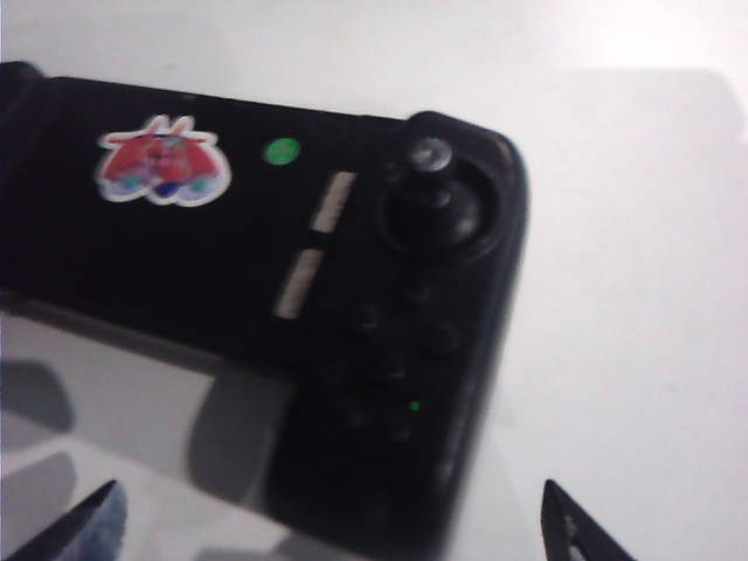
fingers to the controller forward along the tool axis: 54 mm
EE-frame vertical error the controller: Up: 19 mm
